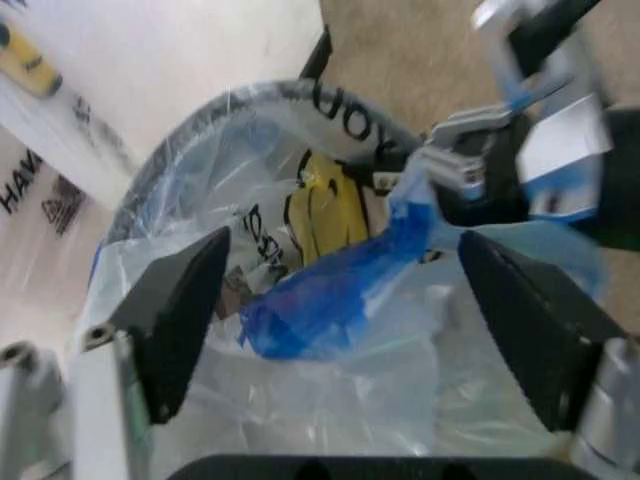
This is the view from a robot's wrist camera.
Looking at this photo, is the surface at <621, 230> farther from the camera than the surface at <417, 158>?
no

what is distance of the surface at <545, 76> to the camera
roughly 14.7 cm

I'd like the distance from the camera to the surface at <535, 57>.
roughly 14.2 cm

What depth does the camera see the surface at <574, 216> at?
roughly 15.0 cm

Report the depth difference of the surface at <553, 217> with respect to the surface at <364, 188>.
roughly -9.0 cm

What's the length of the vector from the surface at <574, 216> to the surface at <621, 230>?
roughly 1.9 cm

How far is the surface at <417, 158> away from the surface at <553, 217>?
roughly 7.6 cm

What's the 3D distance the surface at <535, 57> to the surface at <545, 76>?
roughly 1.0 cm

